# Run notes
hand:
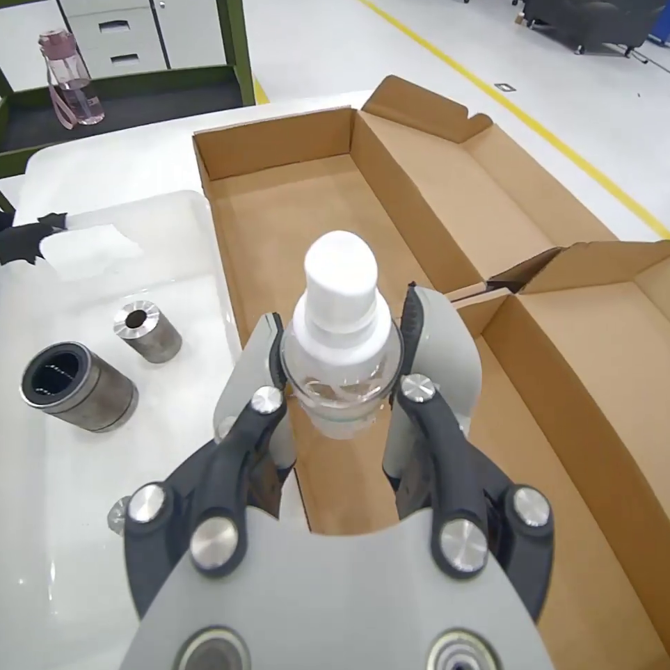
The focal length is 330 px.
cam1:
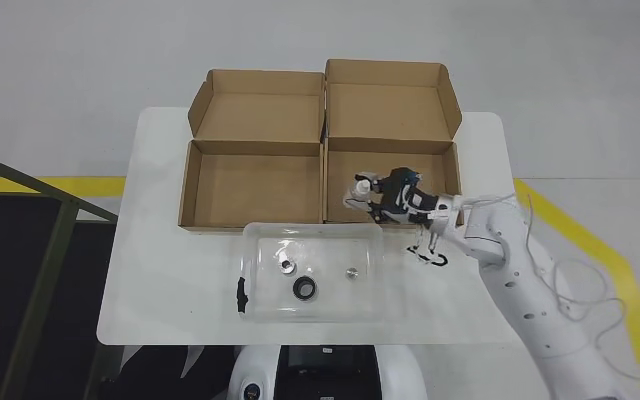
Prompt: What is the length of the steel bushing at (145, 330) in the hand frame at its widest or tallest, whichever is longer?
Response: about 61 mm

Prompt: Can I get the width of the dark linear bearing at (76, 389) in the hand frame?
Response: about 54 mm

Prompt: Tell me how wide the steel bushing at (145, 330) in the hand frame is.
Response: about 37 mm

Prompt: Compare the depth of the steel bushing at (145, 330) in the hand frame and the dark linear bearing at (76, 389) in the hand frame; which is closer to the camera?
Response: the dark linear bearing

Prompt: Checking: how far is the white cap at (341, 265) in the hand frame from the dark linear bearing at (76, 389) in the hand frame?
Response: about 247 mm

